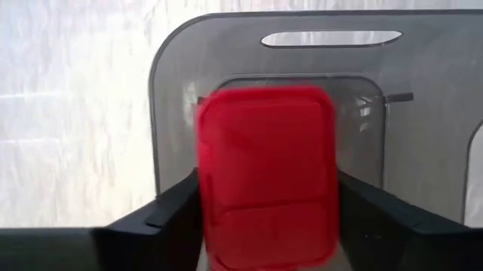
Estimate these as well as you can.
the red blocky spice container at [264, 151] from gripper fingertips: 3.0cm.
